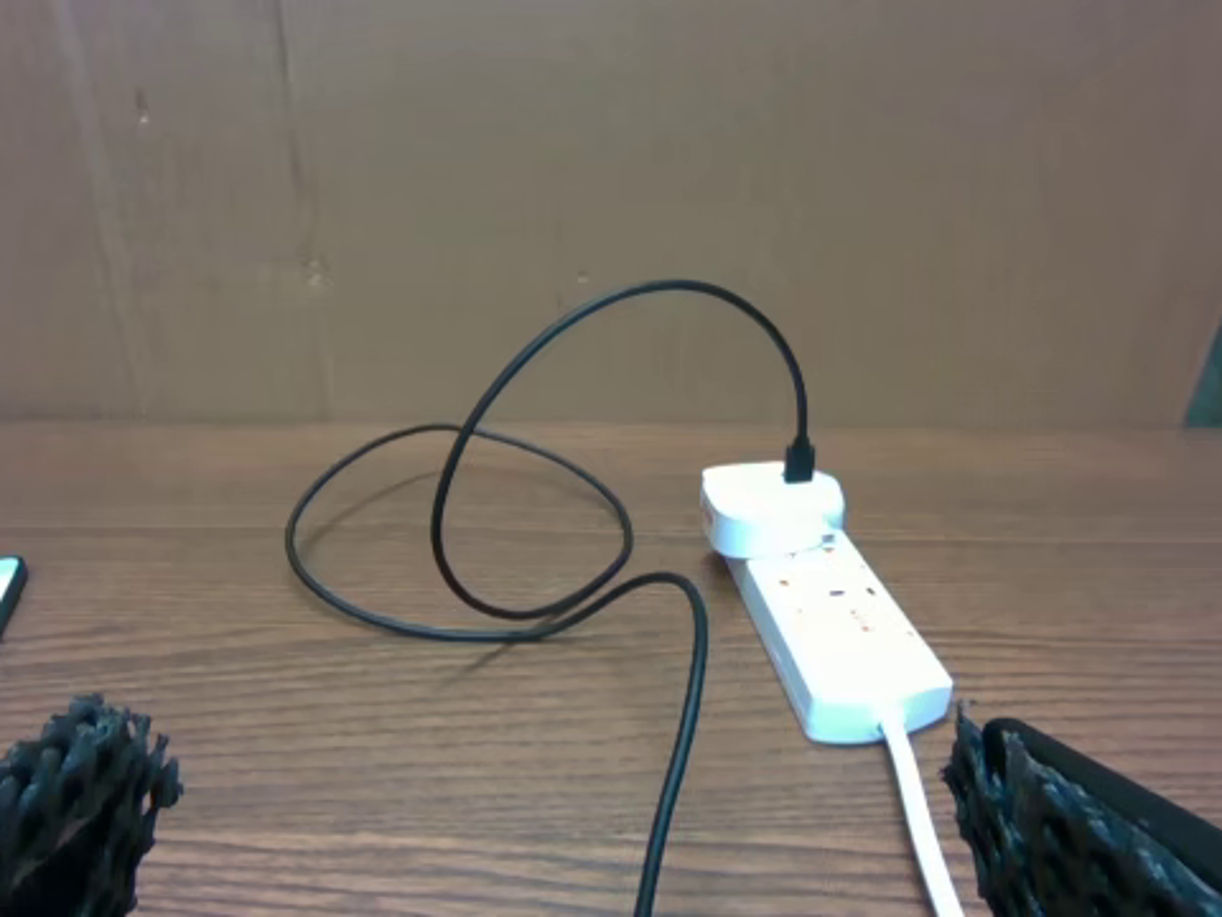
Input: Width across the white adapter located at (775, 503), please. In centimetres, please. Return JSON.
Output: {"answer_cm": 7.0}
Input: Give the depth of the socket located at (833, 612) relative to the camera. In centimetres, please. Return JSON.
Output: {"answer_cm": 37.9}
